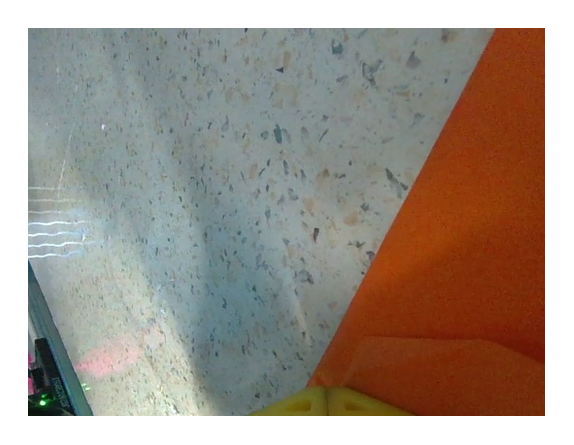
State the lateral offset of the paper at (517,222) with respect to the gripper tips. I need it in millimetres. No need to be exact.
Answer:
Right by 28mm
